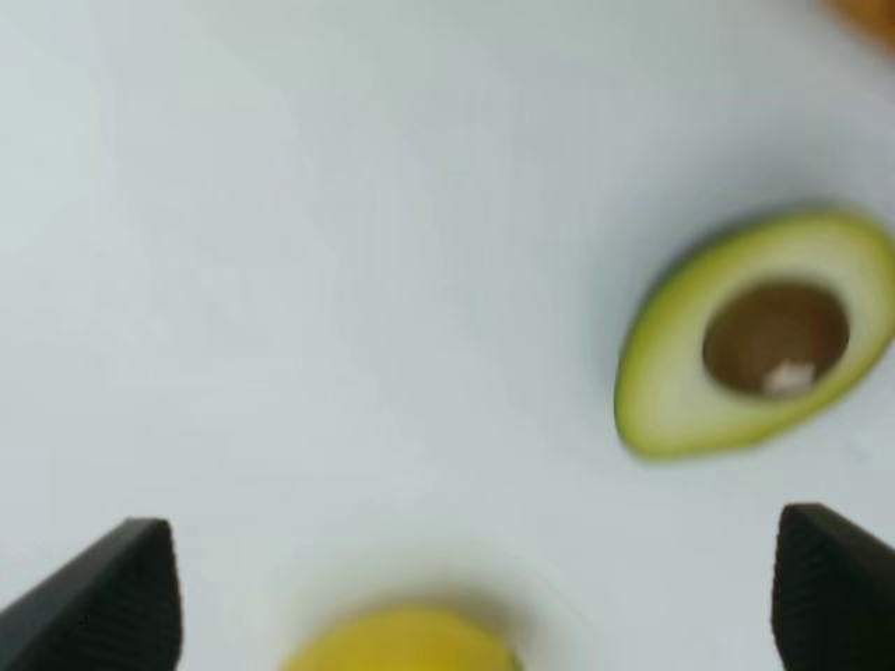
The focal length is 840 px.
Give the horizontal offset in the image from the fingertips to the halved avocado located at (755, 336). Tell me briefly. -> From here, 7.8 centimetres right.
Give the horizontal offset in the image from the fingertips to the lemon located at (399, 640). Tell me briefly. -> From here, 1.9 centimetres left.
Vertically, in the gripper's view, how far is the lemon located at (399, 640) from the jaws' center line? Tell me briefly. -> Approximately 11.6 centimetres down.
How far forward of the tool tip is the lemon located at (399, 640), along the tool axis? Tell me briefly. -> About 11.3 centimetres, forward only.
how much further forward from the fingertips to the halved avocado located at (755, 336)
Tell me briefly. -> Still 10.9 centimetres.
